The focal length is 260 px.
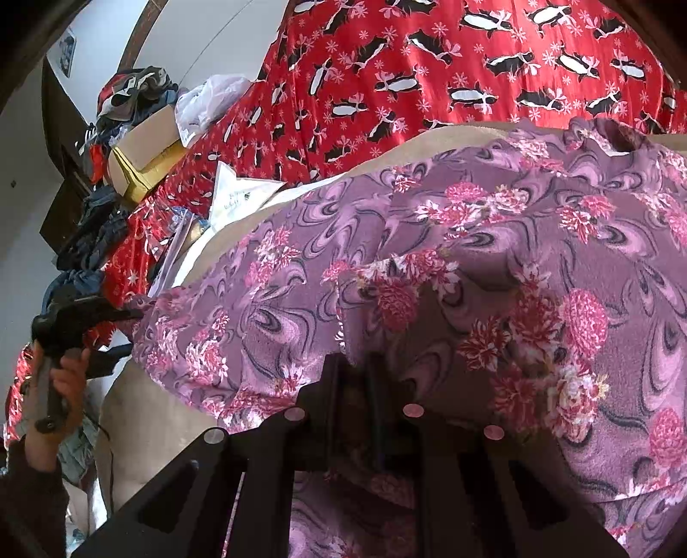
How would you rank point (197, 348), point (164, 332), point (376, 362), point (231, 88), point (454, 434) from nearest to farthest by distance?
point (454, 434) < point (376, 362) < point (197, 348) < point (164, 332) < point (231, 88)

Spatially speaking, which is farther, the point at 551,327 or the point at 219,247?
the point at 219,247

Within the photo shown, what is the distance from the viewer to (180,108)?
0.38 meters

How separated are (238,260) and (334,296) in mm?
131

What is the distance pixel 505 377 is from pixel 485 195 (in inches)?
3.80

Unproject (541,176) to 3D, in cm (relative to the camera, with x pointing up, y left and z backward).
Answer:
(6.5, -10.7, -10.6)

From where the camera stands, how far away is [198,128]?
42.0cm

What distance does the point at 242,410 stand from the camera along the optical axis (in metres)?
0.12

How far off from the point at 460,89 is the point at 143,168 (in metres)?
0.82

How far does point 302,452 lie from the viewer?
6.1 cm

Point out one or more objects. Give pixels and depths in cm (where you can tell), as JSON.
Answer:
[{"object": "purple floral garment", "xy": [493, 266], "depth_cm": 8.8}, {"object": "beige cushion", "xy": [129, 429]}, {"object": "cardboard box", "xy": [146, 159], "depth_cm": 53.8}]

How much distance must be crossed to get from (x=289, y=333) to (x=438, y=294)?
7.8 cm

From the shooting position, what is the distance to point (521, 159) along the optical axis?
0.12 m

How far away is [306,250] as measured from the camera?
170 mm

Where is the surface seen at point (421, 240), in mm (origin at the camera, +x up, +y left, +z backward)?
(26, -36, -125)

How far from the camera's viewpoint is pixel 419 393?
0.285 feet

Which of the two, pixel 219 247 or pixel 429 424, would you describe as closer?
pixel 429 424

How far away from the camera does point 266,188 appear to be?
43.2 centimetres
